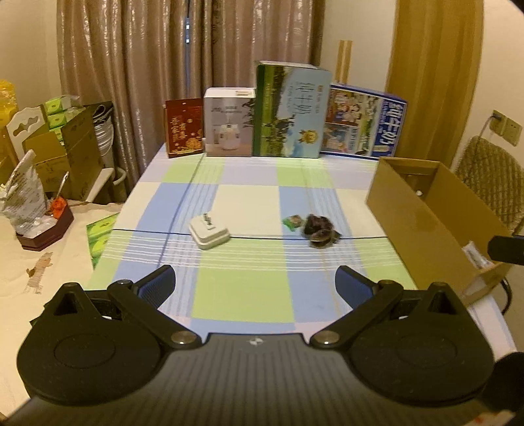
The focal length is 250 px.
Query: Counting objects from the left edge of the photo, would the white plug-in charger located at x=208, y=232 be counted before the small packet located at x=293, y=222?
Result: yes
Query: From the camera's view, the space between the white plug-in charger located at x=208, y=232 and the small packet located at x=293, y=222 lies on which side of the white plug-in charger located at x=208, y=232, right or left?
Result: right
